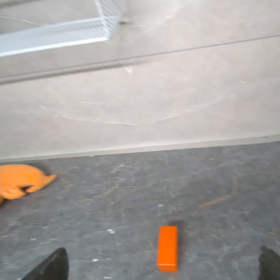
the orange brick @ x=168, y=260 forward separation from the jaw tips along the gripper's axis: 0.132 m
